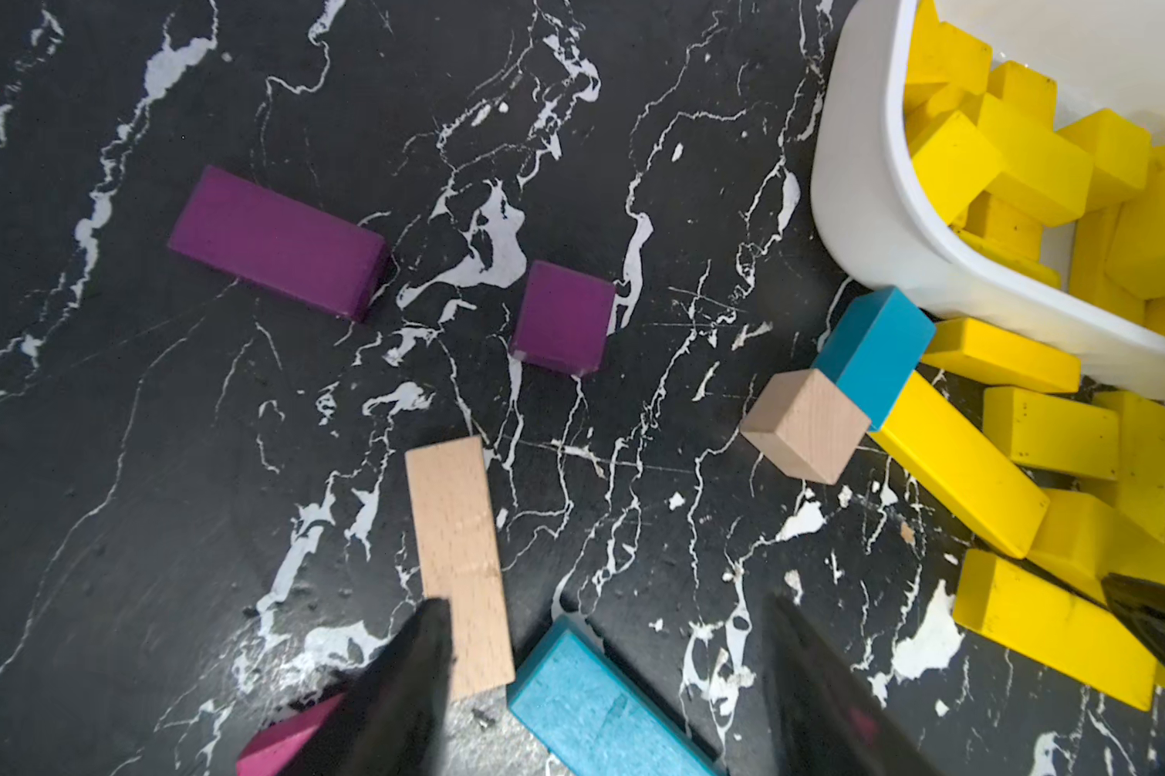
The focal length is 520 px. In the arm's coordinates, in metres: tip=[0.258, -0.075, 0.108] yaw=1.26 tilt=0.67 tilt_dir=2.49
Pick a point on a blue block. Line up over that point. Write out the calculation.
Blue block: at (606, 724)
Where the gripper would land: (542, 526)
Error right in the picture ≈ 0.020 m
Error up in the picture ≈ -0.057 m
Picture right, in the arm's axes = (cos(yaw), sin(yaw)) = (cos(1.26), sin(1.26)) = (0.306, 0.952)
Picture up, in the arm's axes = (-sin(yaw), cos(yaw)) = (-0.952, 0.306)
Move = error right * picture right + error up * picture up = 0.020 * (0.306, 0.952) + (-0.057) * (-0.952, 0.306) = (0.060, 0.002) m
Target = tip + move = (0.258, -0.075) + (0.060, 0.002) = (0.318, -0.073) m
Distance to move = sqrt(0.060^2 + 0.002^2) = 0.060 m
Lined up already (within 0.02 m)? 0.060 >= 0.02, so no
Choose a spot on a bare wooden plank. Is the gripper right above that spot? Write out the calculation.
Bare wooden plank: at (457, 553)
Where the gripper would land: (542, 526)
Error right in the picture ≈ -0.029 m
Error up in the picture ≈ -0.004 m
Picture right, in the arm's axes = (cos(yaw), sin(yaw)) = (cos(1.26), sin(1.26)) = (0.306, 0.952)
Picture up, in the arm's axes = (-sin(yaw), cos(yaw)) = (-0.952, 0.306)
Move = error right * picture right + error up * picture up = -0.029 * (0.306, 0.952) + (-0.004) * (-0.952, 0.306) = (-0.005, -0.029) m
Target = tip + move = (0.258, -0.075) + (-0.005, -0.029) = (0.253, -0.104) m
Distance to move = sqrt((-0.005)^2 + (-0.029)^2) = 0.029 m
Lined up (within 0.02 m)? 0.029 >= 0.02, so no
